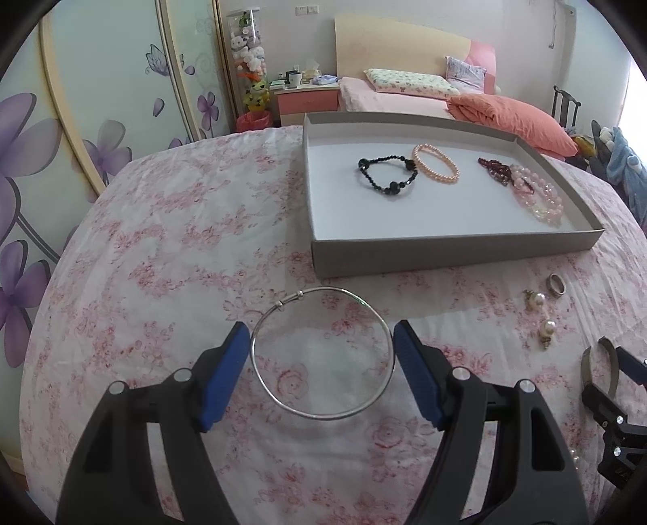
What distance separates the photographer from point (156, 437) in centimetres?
9.1

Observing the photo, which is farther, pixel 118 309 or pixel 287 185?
pixel 287 185

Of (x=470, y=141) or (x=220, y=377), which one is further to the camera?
(x=470, y=141)

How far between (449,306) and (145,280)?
0.216 metres

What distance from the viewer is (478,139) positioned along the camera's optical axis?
0.861 feet

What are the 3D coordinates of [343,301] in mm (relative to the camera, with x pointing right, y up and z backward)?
(12, -22, -144)

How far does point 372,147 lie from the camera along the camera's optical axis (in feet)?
0.826

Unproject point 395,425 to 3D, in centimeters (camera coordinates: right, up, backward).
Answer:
(3.6, -8.0, -9.9)

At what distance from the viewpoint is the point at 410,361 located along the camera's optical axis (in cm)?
9.0

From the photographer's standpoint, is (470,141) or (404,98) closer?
(470,141)

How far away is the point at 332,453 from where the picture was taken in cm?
9.3

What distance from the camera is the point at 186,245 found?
176mm

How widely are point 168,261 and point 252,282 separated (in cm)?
7.8

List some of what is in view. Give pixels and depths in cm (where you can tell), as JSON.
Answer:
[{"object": "nightstand", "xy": [307, 101], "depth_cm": 147.7}, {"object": "bed", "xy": [409, 103], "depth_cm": 118.0}, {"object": "thin silver bangle", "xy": [279, 397]}, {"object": "grey tray", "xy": [457, 252], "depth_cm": 13.8}, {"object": "black bead bracelet", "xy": [385, 187]}, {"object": "peach pearl bracelet", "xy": [438, 172]}]

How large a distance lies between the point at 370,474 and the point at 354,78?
2139 millimetres

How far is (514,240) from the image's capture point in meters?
0.132

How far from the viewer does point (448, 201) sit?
0.638 feet

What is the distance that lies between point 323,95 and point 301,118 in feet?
0.808
